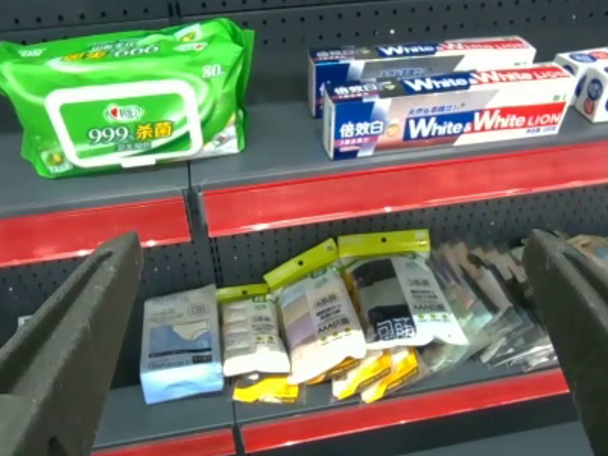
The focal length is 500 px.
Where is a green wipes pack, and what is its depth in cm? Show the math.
Position in the image: (126, 98)
Edges: (15, 111), (244, 86)
Span in the image = sqrt((244 - 15)**2 + (111 - 86)**2) = 230 px
Real span ~ 18.0 cm
Distance from the camera = focal length * real span / span in the image = 500 * 18.0 / 230 = 39.1 cm
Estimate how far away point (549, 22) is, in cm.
66.2
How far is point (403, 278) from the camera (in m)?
0.743
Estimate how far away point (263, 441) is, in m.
0.702
